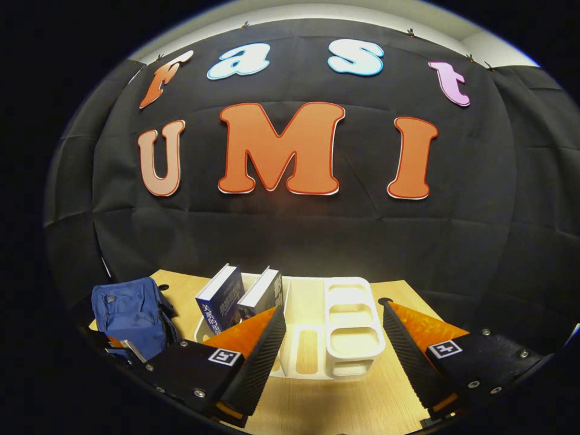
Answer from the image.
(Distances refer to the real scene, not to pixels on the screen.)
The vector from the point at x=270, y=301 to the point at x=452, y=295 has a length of 79.3 cm.
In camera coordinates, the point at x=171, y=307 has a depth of 50.5 cm.
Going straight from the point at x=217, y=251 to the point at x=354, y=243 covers 48.1 cm.
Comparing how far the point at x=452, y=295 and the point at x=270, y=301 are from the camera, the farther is the point at x=452, y=295.
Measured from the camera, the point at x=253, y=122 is 49.1 cm away.
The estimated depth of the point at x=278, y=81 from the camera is 44.3 cm.
